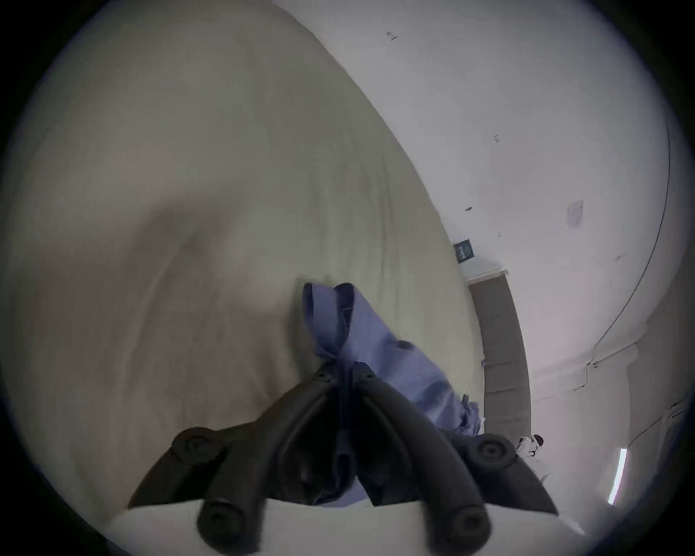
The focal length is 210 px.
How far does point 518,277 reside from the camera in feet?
4.16

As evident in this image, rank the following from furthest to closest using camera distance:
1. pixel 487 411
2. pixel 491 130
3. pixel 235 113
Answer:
pixel 487 411
pixel 491 130
pixel 235 113

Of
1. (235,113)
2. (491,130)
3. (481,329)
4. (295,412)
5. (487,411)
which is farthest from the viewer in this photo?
(481,329)

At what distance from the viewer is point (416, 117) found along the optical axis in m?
0.70

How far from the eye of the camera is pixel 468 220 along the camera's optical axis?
1052 millimetres

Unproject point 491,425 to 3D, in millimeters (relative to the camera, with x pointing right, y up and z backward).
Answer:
(726, -742, -694)

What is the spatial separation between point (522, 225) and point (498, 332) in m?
0.68

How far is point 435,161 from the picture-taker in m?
0.85

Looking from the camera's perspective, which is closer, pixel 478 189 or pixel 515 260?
pixel 478 189

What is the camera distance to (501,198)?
88.1 centimetres

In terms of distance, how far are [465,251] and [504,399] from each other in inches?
37.21

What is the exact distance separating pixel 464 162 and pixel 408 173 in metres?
0.41

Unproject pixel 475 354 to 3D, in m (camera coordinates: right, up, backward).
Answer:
(0.606, -0.357, -0.812)

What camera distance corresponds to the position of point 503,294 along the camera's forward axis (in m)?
1.11

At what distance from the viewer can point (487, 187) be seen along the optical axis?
86.5cm

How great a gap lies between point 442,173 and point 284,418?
1.13 metres

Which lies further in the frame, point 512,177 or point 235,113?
point 512,177

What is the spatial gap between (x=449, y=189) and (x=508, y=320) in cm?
85.6

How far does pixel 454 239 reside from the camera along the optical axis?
1181mm

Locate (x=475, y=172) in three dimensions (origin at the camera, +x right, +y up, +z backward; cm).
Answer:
(65.4, 54.6, -82.8)

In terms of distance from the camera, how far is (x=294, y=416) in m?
0.06

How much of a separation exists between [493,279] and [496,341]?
0.48 metres
